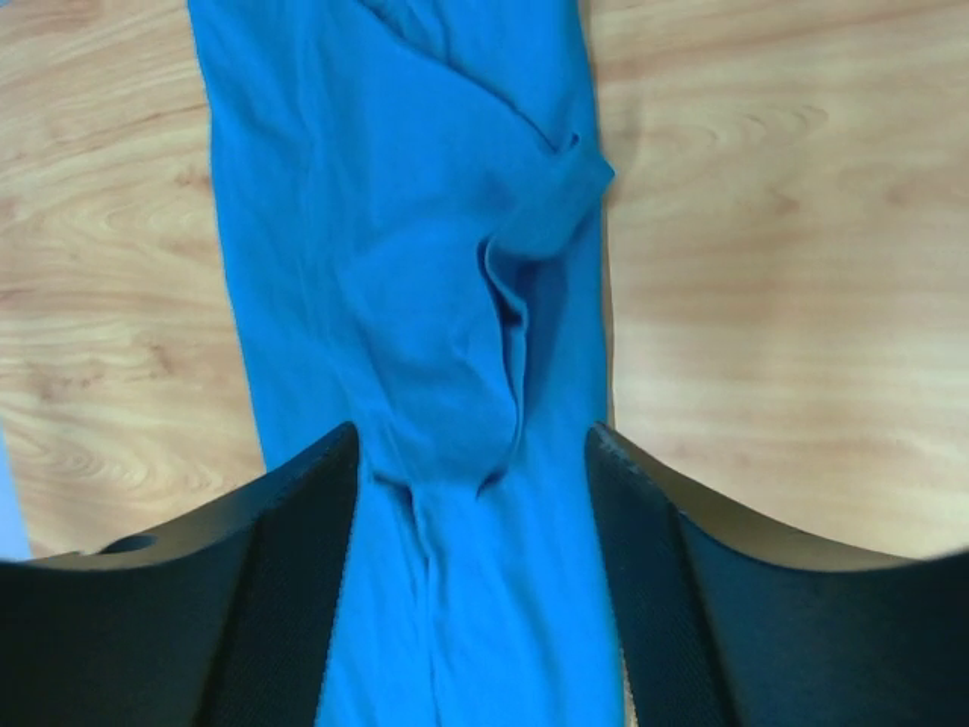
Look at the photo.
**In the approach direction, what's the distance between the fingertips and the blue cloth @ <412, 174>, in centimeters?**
About 14.3 centimeters.

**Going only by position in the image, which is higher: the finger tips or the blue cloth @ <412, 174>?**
The blue cloth @ <412, 174> is higher in the image.

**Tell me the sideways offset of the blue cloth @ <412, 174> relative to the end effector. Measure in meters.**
For the blue cloth @ <412, 174>: 0.027 meters to the left.

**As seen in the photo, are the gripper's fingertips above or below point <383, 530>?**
The gripper's fingertips appear above point <383, 530> in the photo.

